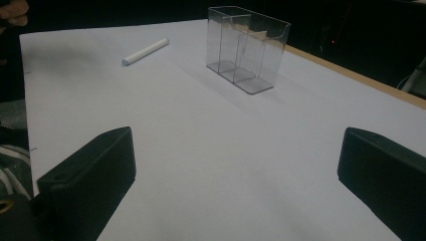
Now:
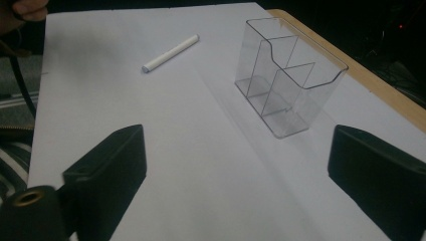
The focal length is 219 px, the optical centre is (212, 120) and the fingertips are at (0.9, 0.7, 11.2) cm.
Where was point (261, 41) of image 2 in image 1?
[222, 18]
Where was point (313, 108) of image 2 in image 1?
[271, 73]
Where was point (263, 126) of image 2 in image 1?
[237, 88]
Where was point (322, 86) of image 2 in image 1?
[274, 39]
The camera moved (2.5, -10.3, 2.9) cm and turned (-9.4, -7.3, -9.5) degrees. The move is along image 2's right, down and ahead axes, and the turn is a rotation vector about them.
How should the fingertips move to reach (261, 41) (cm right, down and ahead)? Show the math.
Match in image 1: (222, 18)
Lens distortion: small
Corrected for the turn = (222, 18) rotated by (9.4, 7.3, 9.5) degrees = (275, -26)
Disparity in y = -26 − 41 = -67 px
Pixels from centre = -26 − 120 = -146 px
Depth = (focal length × move down − pixels from centre × move ahead) ÷ disparity = (219 × (-10.3) − (-146) × 2.9) ÷ (-67) = (-2255.7 − (-423.4)) ÷ (-67) = -1832.3 ÷ (-67) = 27.3 cm
Right of the camera = (x − centre x) × depth ÷ focal length = (261 − 212) × 27.3 ÷ 219 = 6.1 cm
Down from the camera = (y − centre y) × depth ÷ focal length = (41 − 120) × 27.3 ÷ 219 = -9.8 cm
Offset = (right, down, depth) − fingertips = (6.1, -9.8, 27.3) − (0.9, 0.7, 11.2) = (5.2, -10.5, 16.1) cm
If I closed now, would that point be between the fingertips? no
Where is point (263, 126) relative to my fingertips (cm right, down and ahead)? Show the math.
Match in image 1: (237, 88)
Lens distortion: small
Corrected for the turn = (237, 88) rotated by (9.4, 7.3, 9.5) degrees = (276, 56)
Disparity in y = 56 − 126 = -70 px
Pixels from centre = 56 − 120 = -64 px
Depth = (focal length × move down − pixels from centre × move ahead) ÷ disparity = (219 × (-10.3) − (-64) × 2.9) ÷ (-70) = (-2255.7 − (-185.6)) ÷ (-70) = -2070.1 ÷ (-70) = 29.6 cm
Right of the camera = (x − centre x) × depth ÷ focal length = (263 − 212) × 29.6 ÷ 219 = 6.9 cm
Down from the camera = (y − centre y) × depth ÷ focal length = (126 − 120) × 29.6 ÷ 219 = 0.8 cm
Offset = (right, down, depth) − fingertips = (6.9, 0.8, 29.6) − (0.9, 0.7, 11.2) = (6.0, 0.1, 18.4) cm
If I closed now, would that point be between the fingertips? no
